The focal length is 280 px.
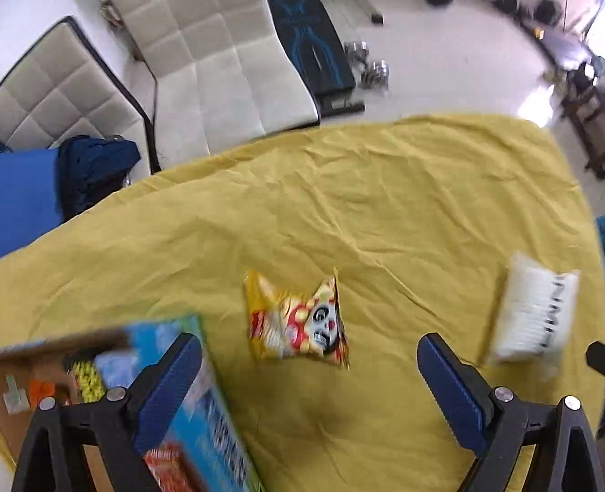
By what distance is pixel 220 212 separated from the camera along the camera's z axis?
23.9 centimetres

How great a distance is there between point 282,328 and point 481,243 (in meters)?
0.20

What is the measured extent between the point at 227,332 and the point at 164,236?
10.9cm

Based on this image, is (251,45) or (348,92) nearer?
(251,45)

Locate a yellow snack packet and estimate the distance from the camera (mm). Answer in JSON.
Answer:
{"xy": [297, 321], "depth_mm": 215}

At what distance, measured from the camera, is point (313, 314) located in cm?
21.6

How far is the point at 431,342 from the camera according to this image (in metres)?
0.10

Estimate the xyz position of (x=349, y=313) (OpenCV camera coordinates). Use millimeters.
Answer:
(38, 55, 222)

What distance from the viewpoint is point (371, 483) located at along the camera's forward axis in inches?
7.62

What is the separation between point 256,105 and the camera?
613mm

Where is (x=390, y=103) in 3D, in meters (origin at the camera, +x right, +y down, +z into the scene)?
(0.389, -0.640, 1.088)

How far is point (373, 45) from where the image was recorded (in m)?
1.16

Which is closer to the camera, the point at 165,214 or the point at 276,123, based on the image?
the point at 165,214

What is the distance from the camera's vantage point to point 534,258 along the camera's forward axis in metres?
0.21

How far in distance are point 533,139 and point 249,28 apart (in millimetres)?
761

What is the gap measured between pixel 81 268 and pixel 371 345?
0.32m

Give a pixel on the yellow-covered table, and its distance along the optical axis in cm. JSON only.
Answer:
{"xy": [351, 200], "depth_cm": 23.5}

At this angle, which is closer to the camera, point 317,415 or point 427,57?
point 317,415

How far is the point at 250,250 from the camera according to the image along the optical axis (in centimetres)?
23.1
